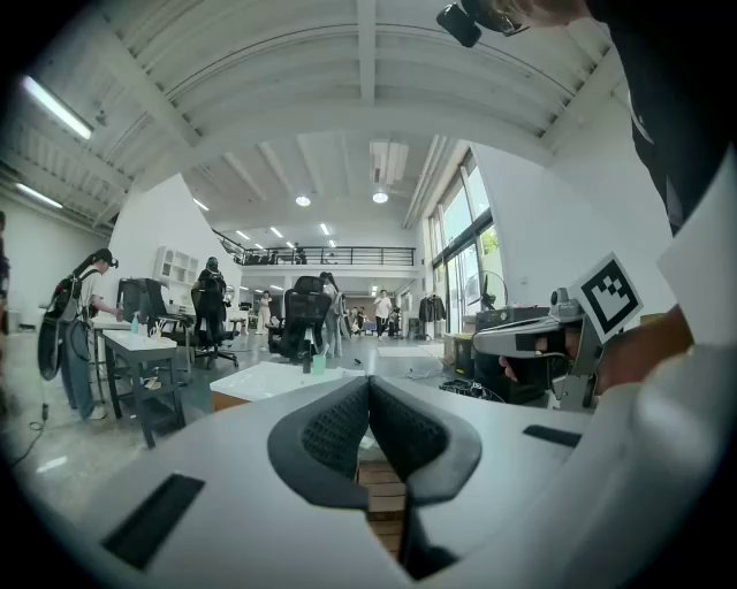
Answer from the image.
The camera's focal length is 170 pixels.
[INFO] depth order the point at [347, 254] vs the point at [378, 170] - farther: point at [347, 254]
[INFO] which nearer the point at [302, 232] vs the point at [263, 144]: point at [263, 144]
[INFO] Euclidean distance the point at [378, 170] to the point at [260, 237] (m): 6.3
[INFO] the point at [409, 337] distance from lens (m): 6.3
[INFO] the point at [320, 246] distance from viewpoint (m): 7.4
